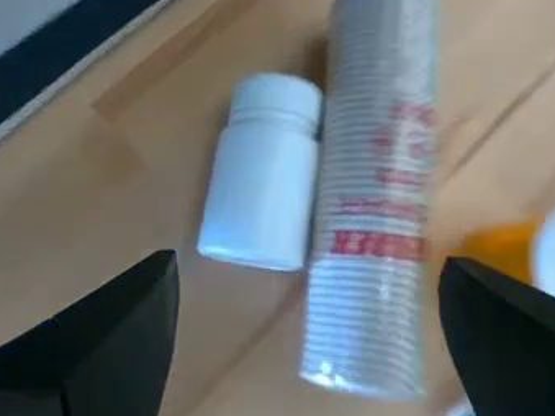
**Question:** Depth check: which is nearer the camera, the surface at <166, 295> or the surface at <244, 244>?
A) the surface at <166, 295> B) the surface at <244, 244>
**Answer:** A

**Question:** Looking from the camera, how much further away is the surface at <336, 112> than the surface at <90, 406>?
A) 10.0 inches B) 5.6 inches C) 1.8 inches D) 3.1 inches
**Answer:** B

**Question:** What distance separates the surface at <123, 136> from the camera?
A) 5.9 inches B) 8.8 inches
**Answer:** B

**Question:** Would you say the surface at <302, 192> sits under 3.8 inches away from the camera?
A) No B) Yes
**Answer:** A

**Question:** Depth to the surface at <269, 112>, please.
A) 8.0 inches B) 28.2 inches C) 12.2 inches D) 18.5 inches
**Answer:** A

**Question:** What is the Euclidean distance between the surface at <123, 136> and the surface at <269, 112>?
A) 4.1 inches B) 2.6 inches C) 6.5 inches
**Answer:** B

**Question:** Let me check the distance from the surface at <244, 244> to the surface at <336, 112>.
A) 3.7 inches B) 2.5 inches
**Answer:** B

